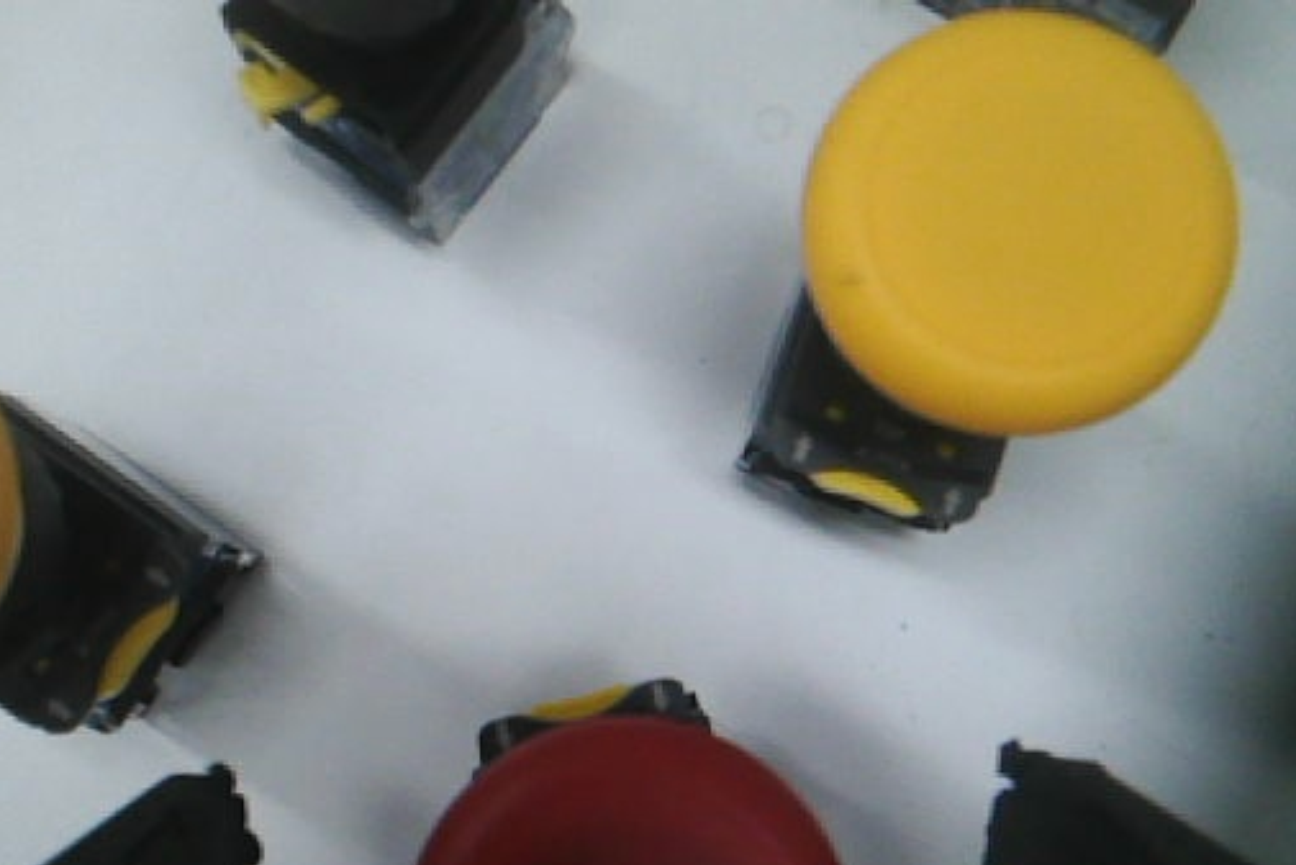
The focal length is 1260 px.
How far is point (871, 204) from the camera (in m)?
0.113
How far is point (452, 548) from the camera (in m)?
0.185
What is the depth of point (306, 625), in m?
0.184
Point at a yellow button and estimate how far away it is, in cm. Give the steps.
Location: (1020, 229)
Opposite edges: (807, 223), (1235, 223)
Apparent size = 1235 - 807 = 428 px
Physical size ≈ 3.8 cm
Distance = focal length * physical size / apparent size = 1260 * 3.8 / 428 = 11.2 cm
